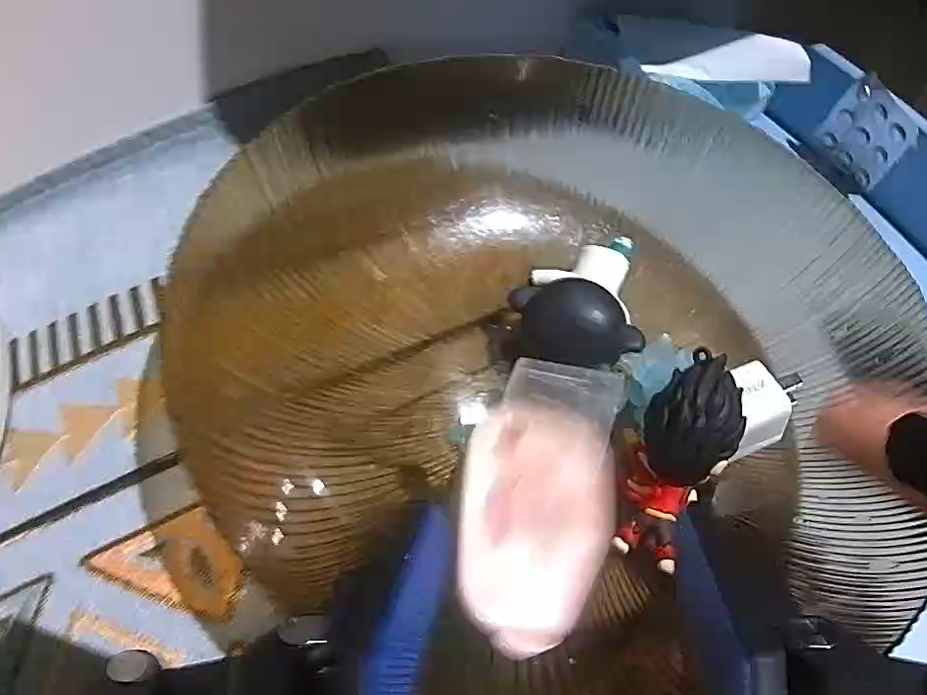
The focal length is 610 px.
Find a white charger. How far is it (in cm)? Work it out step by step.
Position in the image: (758, 407)
Edge pixels: (760, 450), (763, 365)
Apparent span = √((763 - 760)² + (450 - 365)²) = 85 px
Physical span ≈ 3.2 cm
Depth = focal length · physical span / apparent span = 610 · 3.2 / 85 = 23.0 cm
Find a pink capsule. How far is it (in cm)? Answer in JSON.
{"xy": [536, 509], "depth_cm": 15.9}
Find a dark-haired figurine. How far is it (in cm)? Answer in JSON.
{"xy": [675, 461], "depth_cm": 19.2}
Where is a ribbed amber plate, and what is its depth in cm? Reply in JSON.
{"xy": [324, 252], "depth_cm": 21.5}
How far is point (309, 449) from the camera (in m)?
0.18
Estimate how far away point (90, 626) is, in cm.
13.8
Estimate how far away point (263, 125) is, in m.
0.28
